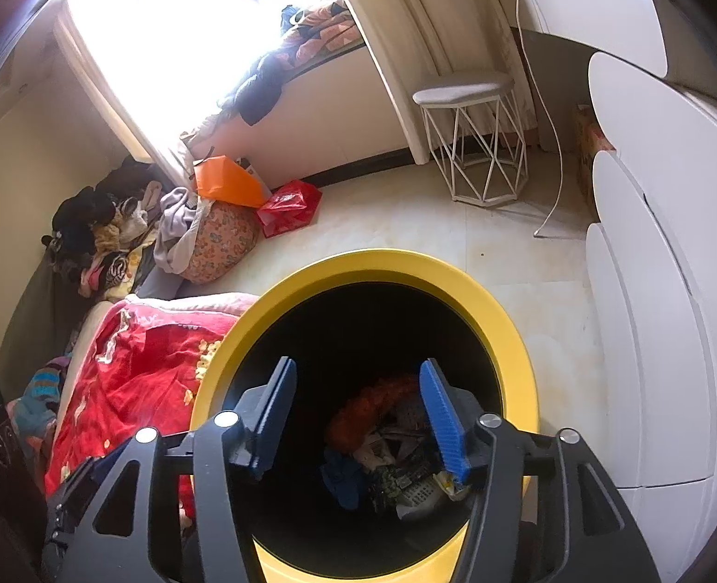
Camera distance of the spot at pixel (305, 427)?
approx. 30.2cm
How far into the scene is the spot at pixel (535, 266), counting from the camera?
approx. 70.5cm
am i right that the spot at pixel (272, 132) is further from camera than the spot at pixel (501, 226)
yes
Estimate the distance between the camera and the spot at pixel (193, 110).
approx. 146.4cm
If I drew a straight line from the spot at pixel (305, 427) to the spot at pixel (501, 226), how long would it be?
approx. 84.9cm
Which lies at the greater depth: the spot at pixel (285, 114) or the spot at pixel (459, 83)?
the spot at pixel (285, 114)
